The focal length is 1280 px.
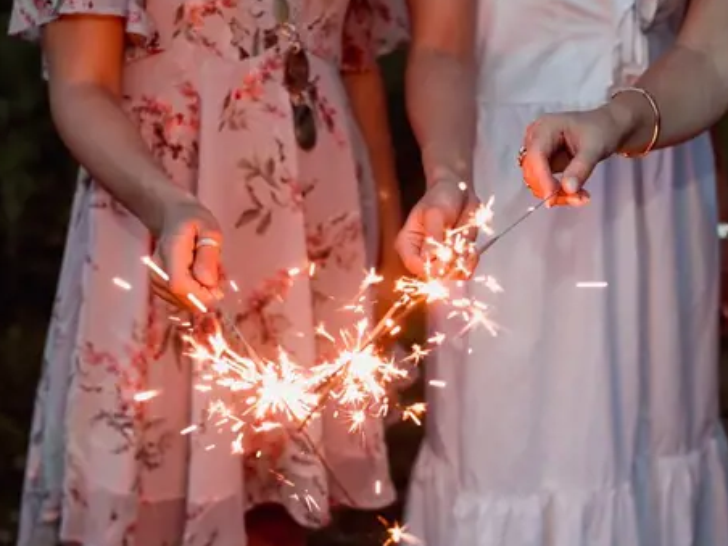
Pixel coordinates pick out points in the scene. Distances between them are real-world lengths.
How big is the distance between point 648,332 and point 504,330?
0.15 metres

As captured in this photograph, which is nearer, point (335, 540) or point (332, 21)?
point (332, 21)

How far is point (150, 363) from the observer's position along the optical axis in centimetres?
119

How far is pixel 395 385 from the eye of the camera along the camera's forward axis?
1315mm

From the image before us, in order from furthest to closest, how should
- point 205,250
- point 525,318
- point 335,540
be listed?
point 335,540 → point 525,318 → point 205,250

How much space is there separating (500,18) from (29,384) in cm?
172

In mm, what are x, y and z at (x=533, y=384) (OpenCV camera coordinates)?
(157, 102, 1175)

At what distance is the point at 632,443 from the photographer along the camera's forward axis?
3.97ft

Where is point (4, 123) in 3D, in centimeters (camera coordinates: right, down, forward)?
(-74, -31, 264)

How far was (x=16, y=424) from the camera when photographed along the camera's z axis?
2567 mm

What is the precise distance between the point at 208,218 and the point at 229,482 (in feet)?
0.97

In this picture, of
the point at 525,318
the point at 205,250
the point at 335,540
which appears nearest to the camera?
the point at 205,250

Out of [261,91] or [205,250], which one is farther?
[261,91]

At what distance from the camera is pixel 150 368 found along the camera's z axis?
1.19 meters

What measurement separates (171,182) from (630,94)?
1.26 feet

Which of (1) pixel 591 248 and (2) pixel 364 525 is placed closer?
(1) pixel 591 248

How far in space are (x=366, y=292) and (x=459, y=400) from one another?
0.16 meters

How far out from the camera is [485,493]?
1.19 meters

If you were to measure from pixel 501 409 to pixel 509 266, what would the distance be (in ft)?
0.43

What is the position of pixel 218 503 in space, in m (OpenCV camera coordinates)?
(-0.14, 0.21, 1.19)

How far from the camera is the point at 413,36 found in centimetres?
118

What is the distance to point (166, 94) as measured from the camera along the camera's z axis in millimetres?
1180

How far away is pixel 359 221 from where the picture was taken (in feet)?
4.17
